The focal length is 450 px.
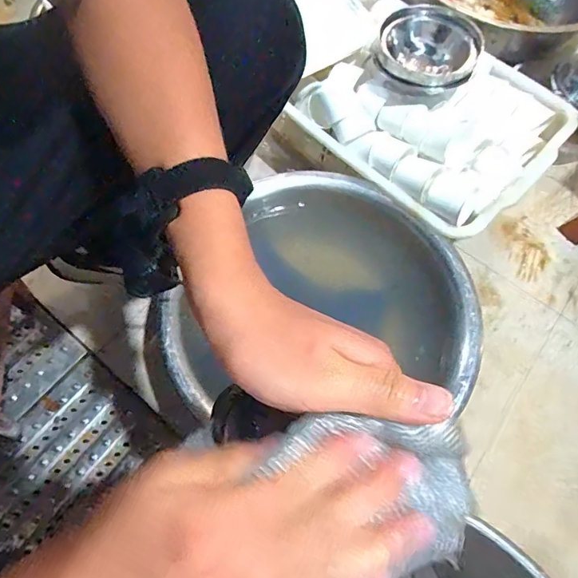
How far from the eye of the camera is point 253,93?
0.426 metres

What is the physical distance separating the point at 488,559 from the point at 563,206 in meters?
0.725

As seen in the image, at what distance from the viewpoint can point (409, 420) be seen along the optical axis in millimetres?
216

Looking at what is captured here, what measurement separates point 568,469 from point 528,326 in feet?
0.788

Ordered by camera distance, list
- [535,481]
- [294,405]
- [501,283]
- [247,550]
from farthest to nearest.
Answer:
1. [501,283]
2. [535,481]
3. [294,405]
4. [247,550]

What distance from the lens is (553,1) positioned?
1214 millimetres

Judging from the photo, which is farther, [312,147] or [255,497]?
[312,147]

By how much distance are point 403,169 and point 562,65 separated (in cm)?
60.5

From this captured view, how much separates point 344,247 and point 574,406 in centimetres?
48.4

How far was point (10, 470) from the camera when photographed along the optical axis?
70.2 cm

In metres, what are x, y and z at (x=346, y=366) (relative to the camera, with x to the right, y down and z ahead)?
(0.027, 0.037, 0.220)

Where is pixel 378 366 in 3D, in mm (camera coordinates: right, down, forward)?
(43, 37, 225)

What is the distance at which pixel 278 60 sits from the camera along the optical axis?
38.8 cm

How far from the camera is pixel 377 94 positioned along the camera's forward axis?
0.789 m

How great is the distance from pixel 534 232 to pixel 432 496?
2.785 ft

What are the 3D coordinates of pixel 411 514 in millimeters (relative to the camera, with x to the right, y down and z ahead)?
(62, 113, 241)

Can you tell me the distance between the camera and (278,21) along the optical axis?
0.360 m

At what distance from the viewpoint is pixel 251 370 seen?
22.2 centimetres

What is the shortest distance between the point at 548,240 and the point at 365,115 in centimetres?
46.8

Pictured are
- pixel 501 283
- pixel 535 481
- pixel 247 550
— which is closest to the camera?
pixel 247 550

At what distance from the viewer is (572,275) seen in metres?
0.910

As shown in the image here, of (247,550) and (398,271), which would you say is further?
(398,271)

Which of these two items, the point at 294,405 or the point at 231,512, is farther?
the point at 294,405
